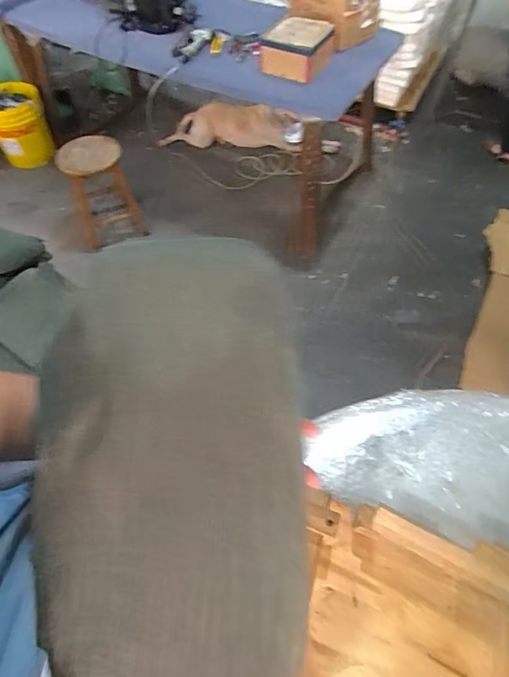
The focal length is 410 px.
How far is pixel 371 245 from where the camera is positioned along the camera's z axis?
1.99 metres

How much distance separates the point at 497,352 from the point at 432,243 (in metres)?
0.58

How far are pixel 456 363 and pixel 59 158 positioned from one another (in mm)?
1939

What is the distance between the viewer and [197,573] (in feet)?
1.26

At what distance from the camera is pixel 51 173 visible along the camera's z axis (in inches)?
88.98

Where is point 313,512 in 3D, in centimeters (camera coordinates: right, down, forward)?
(8.1, 23.4, 61.4)

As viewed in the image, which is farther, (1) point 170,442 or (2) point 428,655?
(2) point 428,655

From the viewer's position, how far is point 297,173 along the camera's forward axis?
7.445ft

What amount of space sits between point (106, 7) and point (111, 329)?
7.541 feet

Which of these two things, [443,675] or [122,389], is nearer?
[122,389]

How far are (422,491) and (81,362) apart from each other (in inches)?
22.59

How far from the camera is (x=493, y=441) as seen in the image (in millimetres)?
738

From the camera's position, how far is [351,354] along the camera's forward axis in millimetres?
1723

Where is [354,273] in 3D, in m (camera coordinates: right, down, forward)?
(0.467, -0.326, 1.907)

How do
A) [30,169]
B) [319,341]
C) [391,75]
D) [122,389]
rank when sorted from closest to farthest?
[122,389] < [319,341] < [391,75] < [30,169]

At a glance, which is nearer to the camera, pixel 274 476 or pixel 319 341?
pixel 274 476

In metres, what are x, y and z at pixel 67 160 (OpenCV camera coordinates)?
(-0.866, -0.839, 1.812)

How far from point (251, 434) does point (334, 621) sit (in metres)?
0.38

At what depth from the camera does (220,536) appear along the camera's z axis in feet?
1.27

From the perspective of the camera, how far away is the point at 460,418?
0.76 meters

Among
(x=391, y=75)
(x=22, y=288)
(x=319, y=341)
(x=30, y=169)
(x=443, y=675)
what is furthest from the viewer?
(x=30, y=169)

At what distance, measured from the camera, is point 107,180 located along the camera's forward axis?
2.03 m

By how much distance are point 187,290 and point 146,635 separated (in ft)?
0.96
